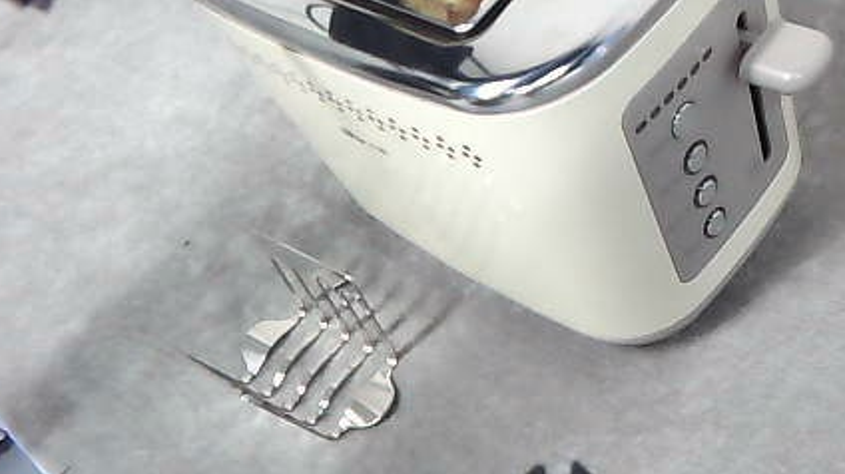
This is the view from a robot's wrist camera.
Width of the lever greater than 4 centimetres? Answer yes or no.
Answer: No
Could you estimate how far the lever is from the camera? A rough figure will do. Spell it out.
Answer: Thirty-three centimetres
